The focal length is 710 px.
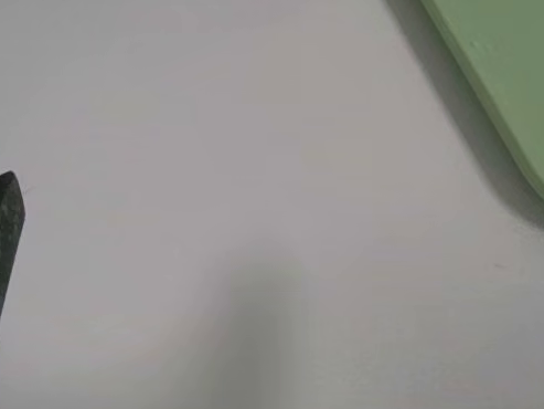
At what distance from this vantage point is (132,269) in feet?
0.709

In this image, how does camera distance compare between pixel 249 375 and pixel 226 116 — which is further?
pixel 226 116

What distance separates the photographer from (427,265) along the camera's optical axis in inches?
8.57

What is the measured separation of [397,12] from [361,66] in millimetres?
24

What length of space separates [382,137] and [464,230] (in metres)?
0.039

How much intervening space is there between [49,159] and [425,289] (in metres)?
0.125

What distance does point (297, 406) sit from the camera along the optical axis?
20.4 cm

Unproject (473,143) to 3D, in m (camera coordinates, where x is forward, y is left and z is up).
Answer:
(0.231, -0.064, 0.019)

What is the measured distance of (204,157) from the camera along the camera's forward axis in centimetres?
22.8

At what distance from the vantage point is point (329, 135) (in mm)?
231

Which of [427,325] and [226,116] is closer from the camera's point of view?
[427,325]

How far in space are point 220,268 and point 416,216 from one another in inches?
2.47

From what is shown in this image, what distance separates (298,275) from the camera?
0.216 metres

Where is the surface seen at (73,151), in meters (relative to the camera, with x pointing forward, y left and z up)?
(0.228, 0.065, 0.017)

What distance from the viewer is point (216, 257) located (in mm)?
218

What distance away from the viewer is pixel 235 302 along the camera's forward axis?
0.213 m

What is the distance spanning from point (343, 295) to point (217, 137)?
64 millimetres

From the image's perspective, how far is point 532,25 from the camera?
241 mm

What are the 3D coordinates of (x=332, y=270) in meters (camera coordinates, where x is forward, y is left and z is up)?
(0.217, -0.018, -0.020)

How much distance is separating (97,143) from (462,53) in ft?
0.393

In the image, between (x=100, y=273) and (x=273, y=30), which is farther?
(x=273, y=30)
